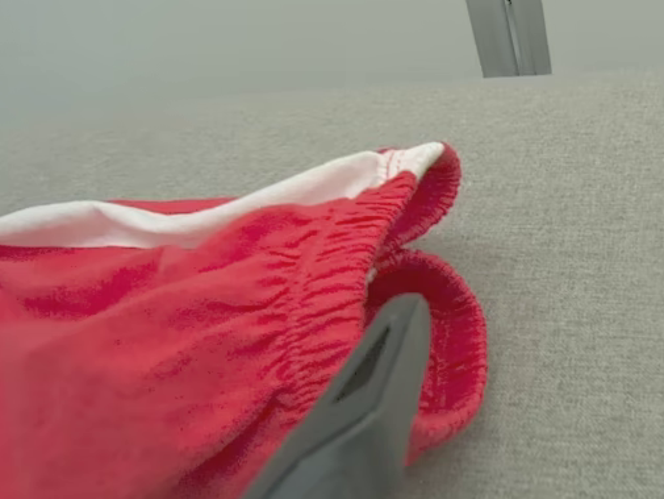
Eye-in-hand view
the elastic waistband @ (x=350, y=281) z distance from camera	164 mm
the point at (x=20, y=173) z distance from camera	448 mm
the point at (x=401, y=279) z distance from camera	198 mm
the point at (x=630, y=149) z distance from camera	258 mm
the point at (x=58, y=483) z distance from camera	184 mm
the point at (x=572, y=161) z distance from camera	265 mm
